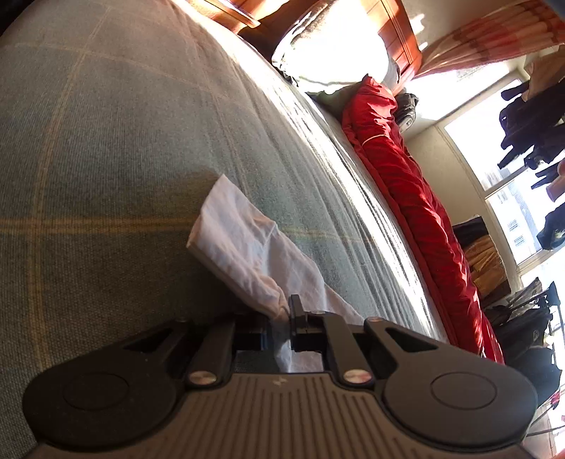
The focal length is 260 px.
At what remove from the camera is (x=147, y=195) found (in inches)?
4.95

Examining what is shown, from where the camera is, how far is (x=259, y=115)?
29.9 cm

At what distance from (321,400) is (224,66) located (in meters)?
0.387

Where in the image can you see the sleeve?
[244,247]

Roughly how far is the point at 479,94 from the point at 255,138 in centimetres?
276.7

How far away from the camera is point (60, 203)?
0.280 feet

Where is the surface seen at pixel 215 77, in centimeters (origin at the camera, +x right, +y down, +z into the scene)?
(-7.7, -19.2, 26.6)

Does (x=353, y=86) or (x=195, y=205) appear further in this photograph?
(x=353, y=86)

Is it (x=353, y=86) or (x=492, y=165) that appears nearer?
(x=353, y=86)

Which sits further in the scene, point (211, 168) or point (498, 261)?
point (498, 261)

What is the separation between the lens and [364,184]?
0.604 m

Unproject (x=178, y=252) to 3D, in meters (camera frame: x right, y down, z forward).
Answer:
(-0.051, 0.007, 0.125)

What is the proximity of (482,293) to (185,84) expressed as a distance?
1902 mm

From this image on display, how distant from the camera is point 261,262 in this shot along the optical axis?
153mm

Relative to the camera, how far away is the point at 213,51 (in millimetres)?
310

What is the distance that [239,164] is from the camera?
8.17 inches

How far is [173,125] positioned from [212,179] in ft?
0.168

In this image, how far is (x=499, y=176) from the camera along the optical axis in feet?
5.618
